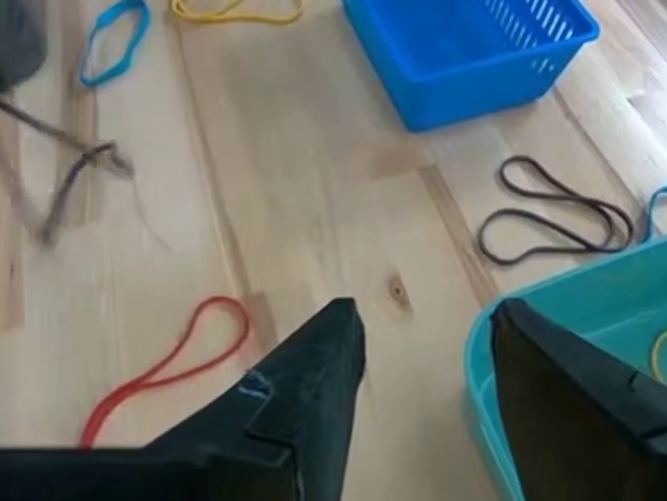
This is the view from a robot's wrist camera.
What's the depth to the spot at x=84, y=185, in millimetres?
It's roughly 320 mm from the lens.
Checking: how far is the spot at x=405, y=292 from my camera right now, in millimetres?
Close to 282 mm.
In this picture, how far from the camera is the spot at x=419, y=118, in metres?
It's roughly 0.31 m from the lens.
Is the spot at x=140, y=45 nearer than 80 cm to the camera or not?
Yes
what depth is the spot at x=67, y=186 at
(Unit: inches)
Somewhere near 13 in.
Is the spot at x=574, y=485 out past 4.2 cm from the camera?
Yes
